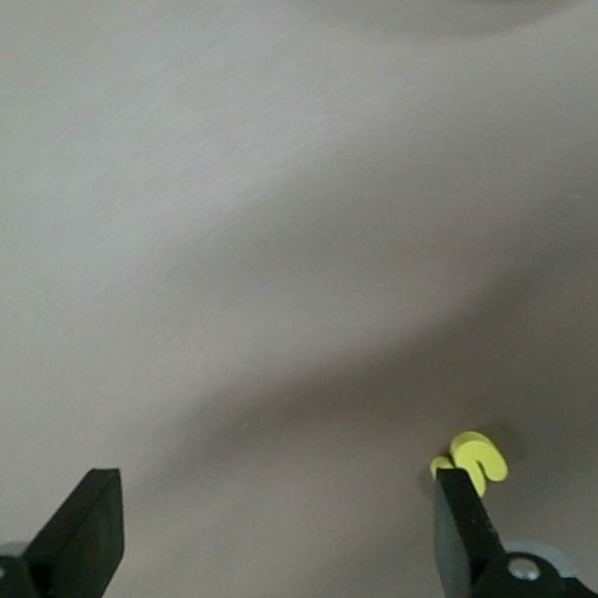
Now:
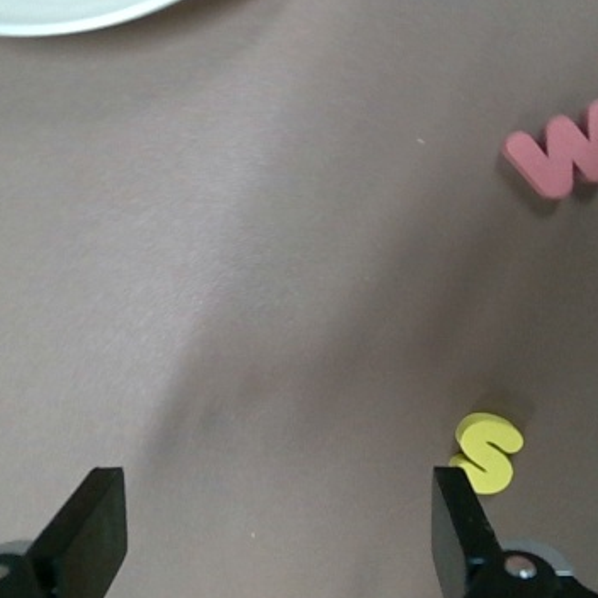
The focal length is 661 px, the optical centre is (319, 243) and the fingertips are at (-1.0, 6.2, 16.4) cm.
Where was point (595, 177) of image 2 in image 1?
out of view
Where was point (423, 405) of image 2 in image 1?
[437, 409]
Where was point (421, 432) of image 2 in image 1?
[424, 436]
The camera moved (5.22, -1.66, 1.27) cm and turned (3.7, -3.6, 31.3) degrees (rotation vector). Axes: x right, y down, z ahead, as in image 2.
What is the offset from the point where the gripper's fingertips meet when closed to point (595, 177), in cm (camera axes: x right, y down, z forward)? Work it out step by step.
Same point in image 1: out of view, so can't triangulate
Depth by eye ≈ 21.1 cm
Right of the camera = (x - centre x) × depth / focal length = (595 - 319) × 21.1 / 661 = 8.8 cm
Down from the camera = (y - centre y) × depth / focal length = (177 - 243) × 21.1 / 661 = -2.1 cm
From the fingertips = (right, down, depth) - fingertips = (8.8, -2.1, 21.1) - (-1.0, 6.2, 16.4) = (9.8, -8.3, 4.7) cm
Is that point where the fingertips would close? no
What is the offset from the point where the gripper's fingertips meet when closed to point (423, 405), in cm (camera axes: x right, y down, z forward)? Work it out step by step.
Same point in image 1: (437, 409)
Lens distortion: small
With the camera's turn undone = (437, 409) rotated by (-3.7, 3.6, -31.3) degrees = (564, 356)
Parallax in x = 564 - 423 = 141 px
Pixels from centre = 564 - 319 = 245 px
Depth = (focal length × move right - pixels from centre × move ahead) / parallax = (661 × 5.22 - 245 × 1.27) / 141 = (3450.42 - 311.15) / 141 = 3139.27 / 141 = 22.3 cm
Right of the camera = (x - centre x) × depth / focal length = (423 - 319) × 22.3 / 661 = 3.5 cm
Down from the camera = (y - centre y) × depth / focal length = (405 - 243) × 22.3 / 661 = 5.5 cm
From the fingertips = (right, down, depth) - fingertips = (3.5, 5.5, 22.3) - (-1.0, 6.2, 16.4) = (4.5, -0.7, 5.9) cm
Is that point where the fingertips would close? no
